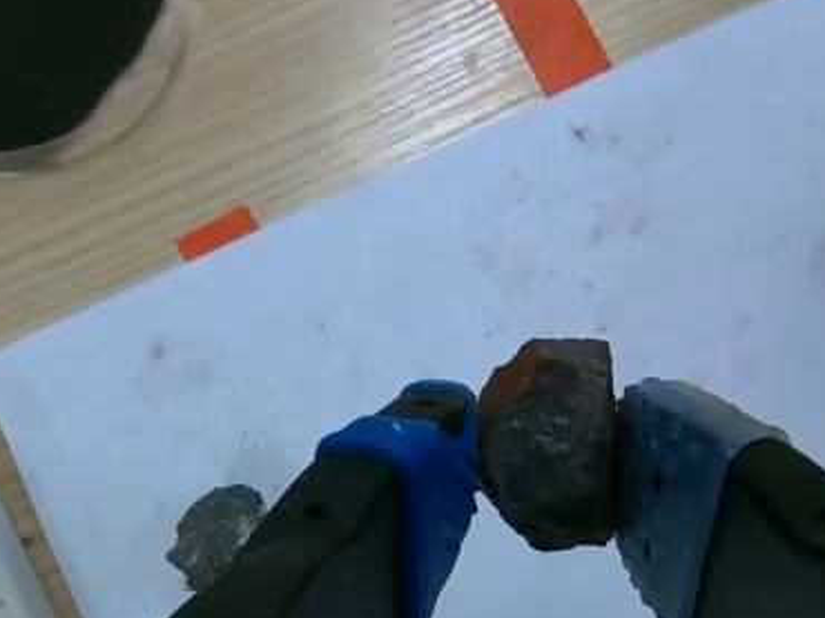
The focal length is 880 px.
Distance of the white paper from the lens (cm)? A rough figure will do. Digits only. 23
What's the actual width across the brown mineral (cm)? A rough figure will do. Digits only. 2
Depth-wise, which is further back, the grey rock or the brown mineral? grey rock
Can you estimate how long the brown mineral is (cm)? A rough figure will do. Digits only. 3
